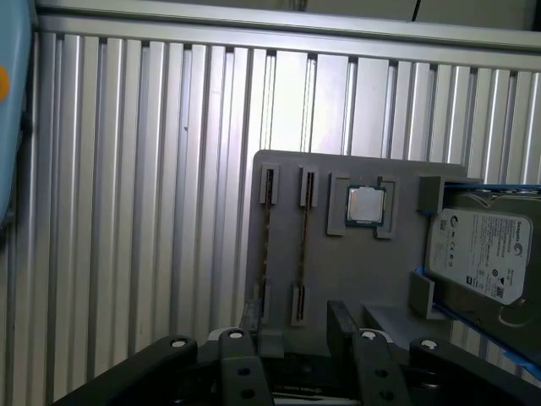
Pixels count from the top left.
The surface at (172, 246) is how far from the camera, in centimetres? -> 32.0 cm
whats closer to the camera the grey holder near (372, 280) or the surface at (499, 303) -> The surface at (499, 303)
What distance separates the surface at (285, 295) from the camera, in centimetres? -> 32.1 cm
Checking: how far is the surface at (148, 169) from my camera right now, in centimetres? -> 31.5 cm
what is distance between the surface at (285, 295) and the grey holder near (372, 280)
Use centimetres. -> 8.5 cm
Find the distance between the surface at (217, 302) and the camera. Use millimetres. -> 325 mm
